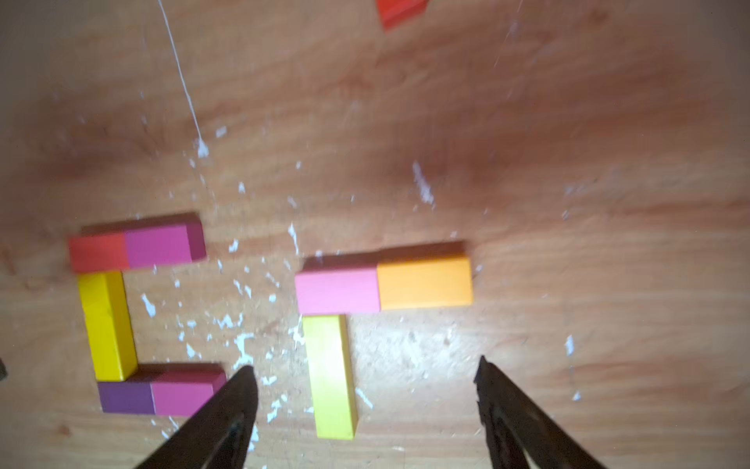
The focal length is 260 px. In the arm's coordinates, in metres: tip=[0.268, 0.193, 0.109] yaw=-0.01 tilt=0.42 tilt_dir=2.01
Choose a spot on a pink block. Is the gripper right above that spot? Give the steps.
Pink block: pixel (337, 290)
Where the gripper would land: (393, 298)
Error right in the picture ≈ -0.040 m
Error up in the picture ≈ 0.003 m
Picture right, in the arm's axes = (cos(yaw), sin(yaw)) = (cos(-0.01), sin(-0.01)) = (1.000, -0.010)
Picture up, in the arm's axes = (-sin(yaw), cos(yaw)) = (0.010, 1.000)
Move = error right × picture right + error up × picture up = -0.040 × (1.000, -0.010) + 0.003 × (0.010, 1.000) = (-0.040, 0.003) m
New position = tip + move = (0.268, 0.193) + (-0.040, 0.003) = (0.228, 0.196) m
Distance to move = √((-0.040)² + 0.003²) = 0.040 m
Lined up (within 0.02 m)? 0.040 ≥ 0.02, so no
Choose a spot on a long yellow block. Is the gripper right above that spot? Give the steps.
Long yellow block: pixel (428, 282)
Where the gripper would land: (393, 298)
Error right in the picture ≈ 0.023 m
Error up in the picture ≈ 0.012 m
Picture right, in the arm's axes = (cos(yaw), sin(yaw)) = (cos(-0.01), sin(-0.01)) = (1.000, -0.010)
Picture up, in the arm's axes = (-sin(yaw), cos(yaw)) = (0.010, 1.000)
Move = error right × picture right + error up × picture up = 0.023 × (1.000, -0.010) + 0.012 × (0.010, 1.000) = (0.023, 0.012) m
New position = tip + move = (0.268, 0.193) + (0.023, 0.012) = (0.291, 0.205) m
Distance to move = √(0.023² + 0.012²) = 0.026 m
Lined up (within 0.02 m)? 0.026 ≥ 0.02, so no
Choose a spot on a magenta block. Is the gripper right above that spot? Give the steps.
Magenta block: pixel (170, 245)
Where the gripper would land: (393, 298)
Error right in the picture ≈ -0.175 m
Error up in the picture ≈ 0.028 m
Picture right, in the arm's axes = (cos(yaw), sin(yaw)) = (cos(-0.01), sin(-0.01)) = (1.000, -0.010)
Picture up, in the arm's axes = (-sin(yaw), cos(yaw)) = (0.010, 1.000)
Move = error right × picture right + error up × picture up = -0.175 × (1.000, -0.010) + 0.028 × (0.010, 1.000) = (-0.175, 0.030) m
New position = tip + move = (0.268, 0.193) + (-0.175, 0.030) = (0.093, 0.223) m
Distance to move = √((-0.175)² + 0.030²) = 0.178 m
Lined up (within 0.02 m)? 0.178 ≥ 0.02, so no
